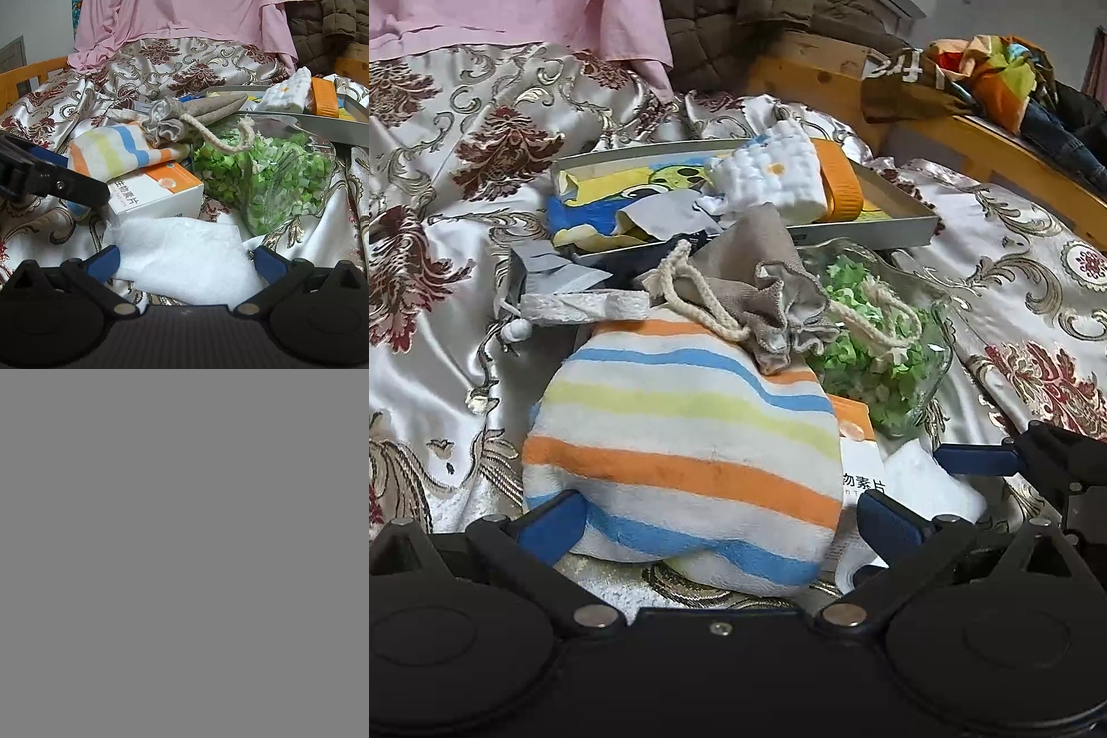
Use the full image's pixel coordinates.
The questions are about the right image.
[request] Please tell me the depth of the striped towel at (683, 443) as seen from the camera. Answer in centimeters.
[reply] 13.4 cm
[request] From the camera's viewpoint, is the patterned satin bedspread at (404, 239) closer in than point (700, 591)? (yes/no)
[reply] no
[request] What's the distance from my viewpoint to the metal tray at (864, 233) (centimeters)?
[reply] 35.8 cm
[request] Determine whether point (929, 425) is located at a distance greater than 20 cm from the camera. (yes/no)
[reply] yes
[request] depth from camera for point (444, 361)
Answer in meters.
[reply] 0.193 m
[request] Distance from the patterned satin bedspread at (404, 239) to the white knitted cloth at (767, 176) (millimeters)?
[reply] 312 mm
